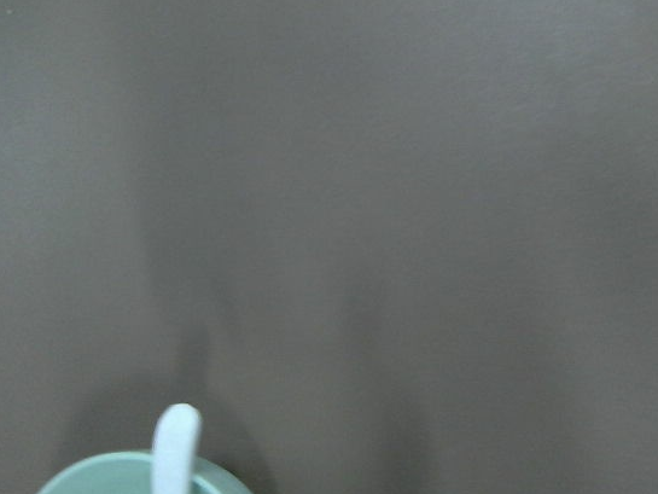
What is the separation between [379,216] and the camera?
27.9 cm

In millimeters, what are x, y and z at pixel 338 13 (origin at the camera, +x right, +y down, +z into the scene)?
(5, -122, 293)

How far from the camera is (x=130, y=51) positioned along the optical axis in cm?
33.0

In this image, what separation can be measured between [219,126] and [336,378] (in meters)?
0.150

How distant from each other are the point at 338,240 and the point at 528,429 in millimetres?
126

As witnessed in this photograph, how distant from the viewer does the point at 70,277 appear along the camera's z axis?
332mm

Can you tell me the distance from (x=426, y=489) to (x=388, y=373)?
0.185 ft

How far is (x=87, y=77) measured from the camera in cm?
33.8

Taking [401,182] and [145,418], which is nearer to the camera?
[401,182]

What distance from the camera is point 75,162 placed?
1.103ft

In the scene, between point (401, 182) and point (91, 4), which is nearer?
point (401, 182)

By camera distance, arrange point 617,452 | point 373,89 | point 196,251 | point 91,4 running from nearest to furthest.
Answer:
point 617,452 < point 373,89 < point 196,251 < point 91,4

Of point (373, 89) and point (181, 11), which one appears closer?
point (373, 89)

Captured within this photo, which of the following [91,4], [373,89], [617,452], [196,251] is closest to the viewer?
[617,452]

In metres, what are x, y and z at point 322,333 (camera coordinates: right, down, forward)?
(-0.003, 0.044, 0.283)

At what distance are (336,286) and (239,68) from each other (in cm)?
13.2

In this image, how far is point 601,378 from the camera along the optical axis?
245mm

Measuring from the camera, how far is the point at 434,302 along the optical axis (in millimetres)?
268

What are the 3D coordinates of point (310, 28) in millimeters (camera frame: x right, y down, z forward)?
(-10, -116, 297)

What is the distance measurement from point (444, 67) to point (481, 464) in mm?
191

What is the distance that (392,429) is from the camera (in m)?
0.270

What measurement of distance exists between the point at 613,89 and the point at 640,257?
78 millimetres

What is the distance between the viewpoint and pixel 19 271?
343 mm
